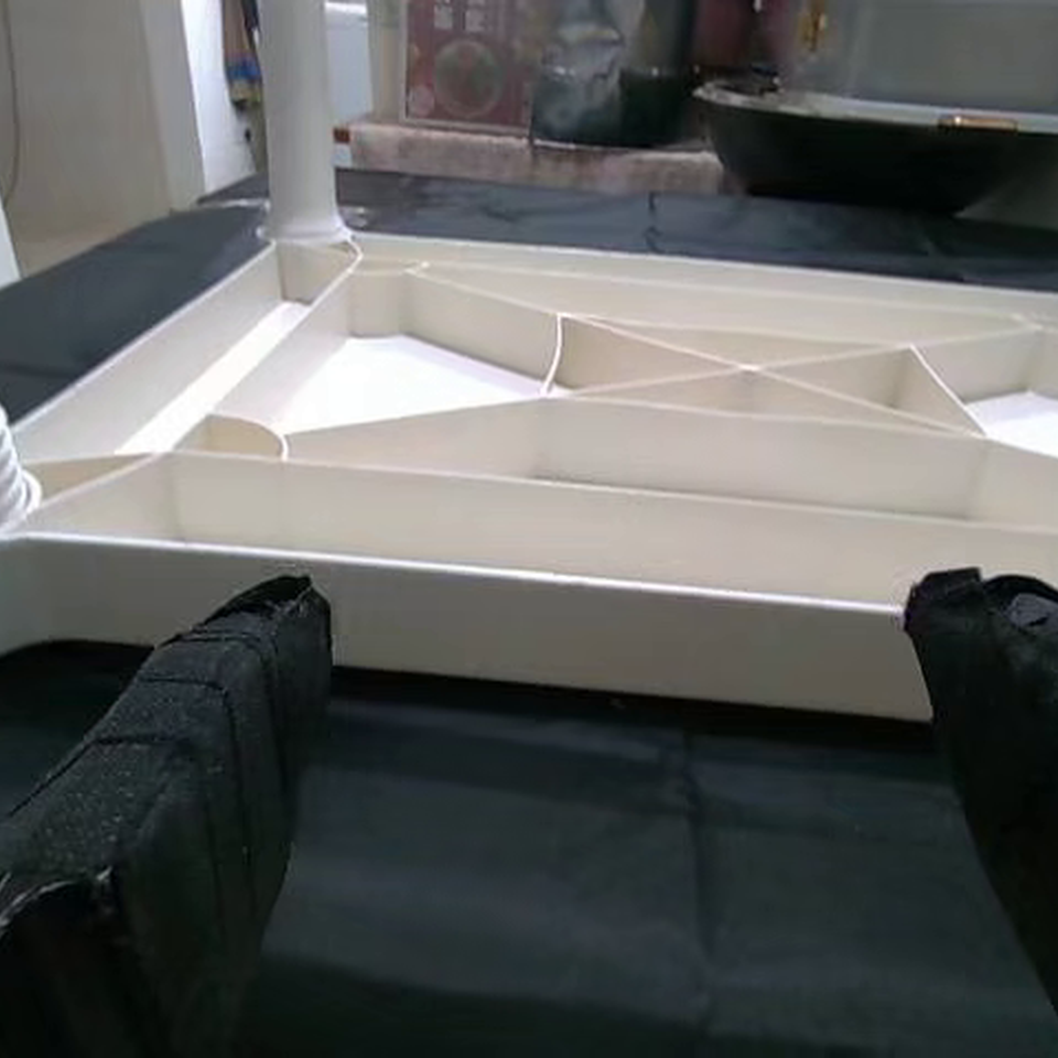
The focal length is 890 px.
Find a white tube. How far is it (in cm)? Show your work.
Location: (305, 214)
Edge pixels: (268, 122), (332, 119)
Size in the image = √((332 − 268)² + (122 − 119)²) = 64 px
True size ≈ 3.3 cm
Depth = focal length × true size ÷ size in the image = 890 × 3.3 ÷ 64 = 45.9 cm
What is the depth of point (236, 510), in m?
0.243
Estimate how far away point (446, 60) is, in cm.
112.7
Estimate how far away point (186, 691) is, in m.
0.075
